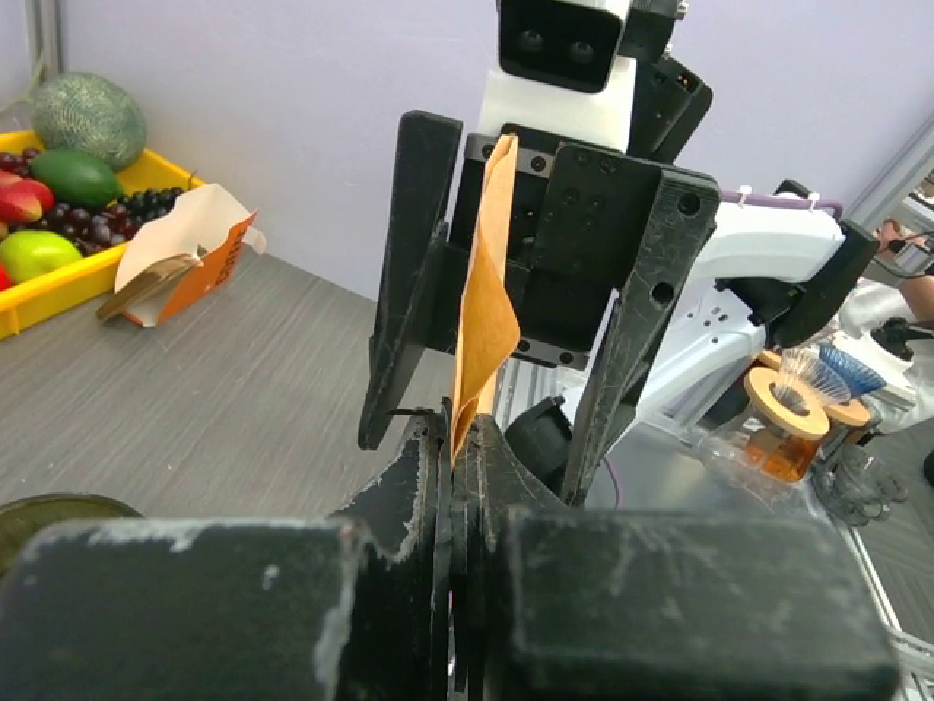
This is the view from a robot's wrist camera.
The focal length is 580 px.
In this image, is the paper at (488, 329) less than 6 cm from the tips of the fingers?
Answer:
yes
